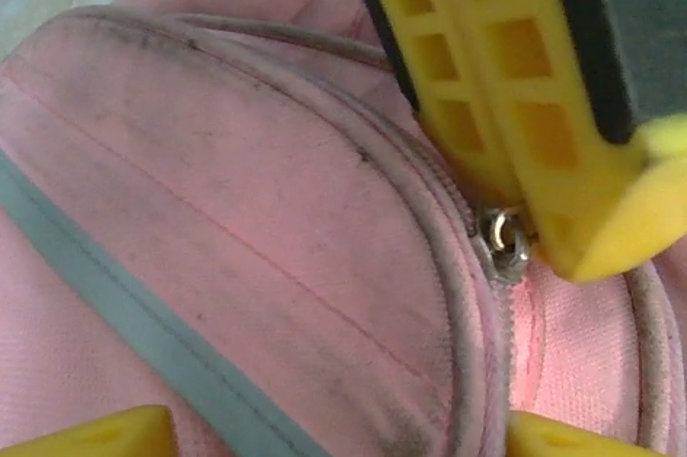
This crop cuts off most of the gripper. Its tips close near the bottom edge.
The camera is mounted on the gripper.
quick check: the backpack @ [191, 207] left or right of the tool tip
left
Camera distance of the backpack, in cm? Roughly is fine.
~12 centimeters
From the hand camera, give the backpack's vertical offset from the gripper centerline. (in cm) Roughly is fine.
up: 2 centimeters
